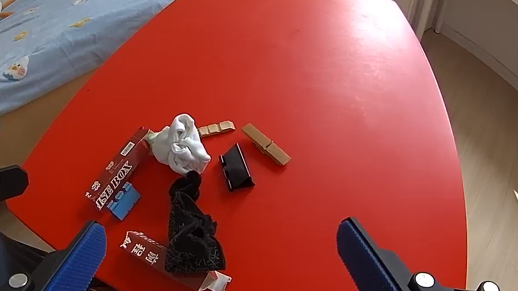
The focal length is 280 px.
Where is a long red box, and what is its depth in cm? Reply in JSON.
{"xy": [115, 175], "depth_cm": 25.6}
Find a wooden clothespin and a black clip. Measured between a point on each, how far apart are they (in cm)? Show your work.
Wooden clothespin: at (265, 144), depth ≈ 27.4 cm
Black clip: at (235, 168), depth ≈ 25.6 cm
Gap across the image ≈ 3.8 cm
Depth gap = 27.4 - 25.6 = 1.8 cm
Total distance = √(gap across the image² + depth gap²) = √(3.8² + 1.8²) = 4.2 cm
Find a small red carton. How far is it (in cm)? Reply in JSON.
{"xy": [147, 251], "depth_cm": 20.6}
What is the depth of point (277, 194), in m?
0.247
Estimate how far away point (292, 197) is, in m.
0.243
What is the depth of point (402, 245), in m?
0.197
